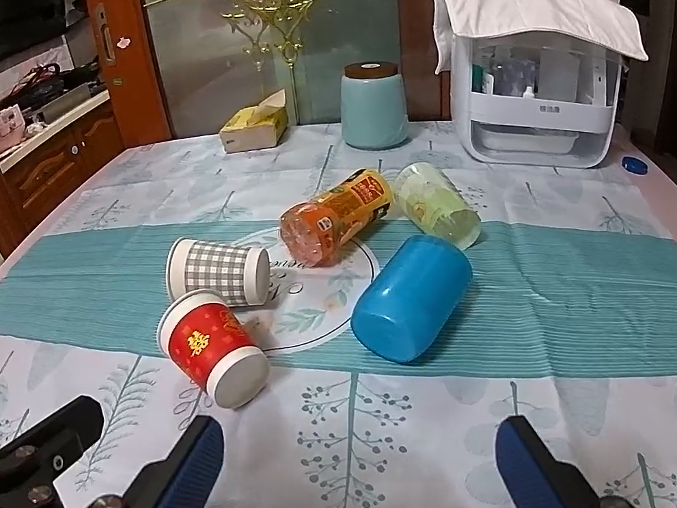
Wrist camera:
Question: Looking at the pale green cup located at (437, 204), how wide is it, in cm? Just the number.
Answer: 5.9

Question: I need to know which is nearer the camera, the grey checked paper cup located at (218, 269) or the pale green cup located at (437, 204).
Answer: grey checked paper cup

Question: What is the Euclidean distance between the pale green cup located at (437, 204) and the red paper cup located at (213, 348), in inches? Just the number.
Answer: 10.3

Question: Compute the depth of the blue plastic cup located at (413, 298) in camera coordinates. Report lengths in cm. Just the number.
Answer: 31.4

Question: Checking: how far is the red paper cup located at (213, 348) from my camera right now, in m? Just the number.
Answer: 0.287

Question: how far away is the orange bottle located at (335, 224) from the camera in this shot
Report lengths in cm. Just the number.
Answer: 41.2

